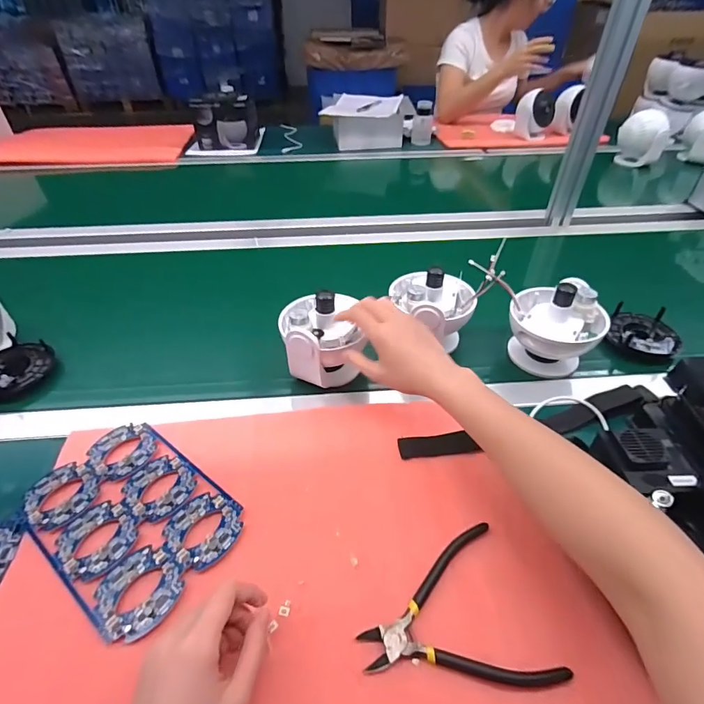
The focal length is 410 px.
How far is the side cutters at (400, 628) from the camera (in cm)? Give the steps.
Edge pixels: (364, 670), (573, 672)
True span ≈ 16.8 cm
Apparent span = √((573 - 364)² + (672 - 670)²) = 209 px
Distance = focal length · true span / apparent span = 410 · 16.8 / 209 = 33.0 cm
